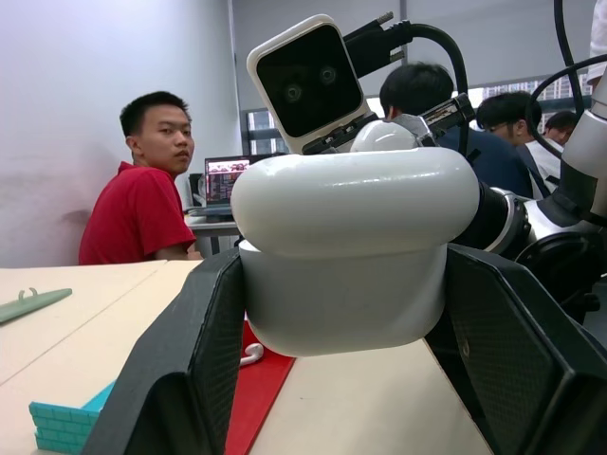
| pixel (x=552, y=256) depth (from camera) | 28.3 centimetres |
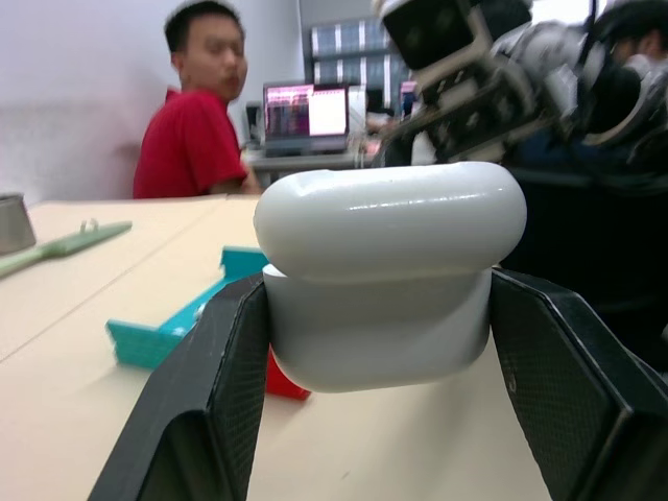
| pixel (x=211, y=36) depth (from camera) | 98.1 centimetres |
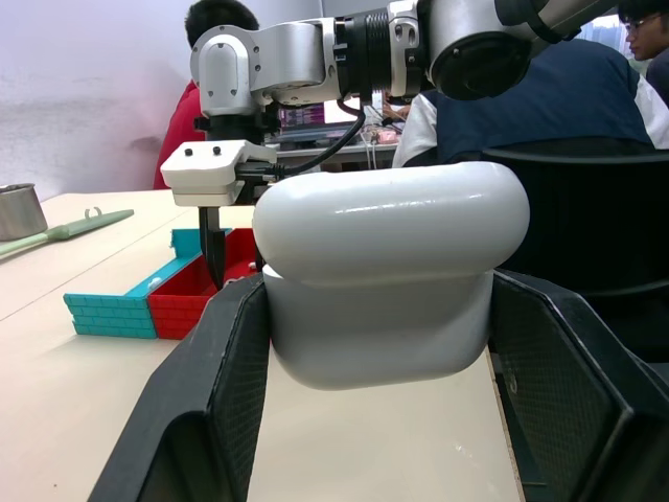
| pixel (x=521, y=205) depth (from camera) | 7.7 centimetres |
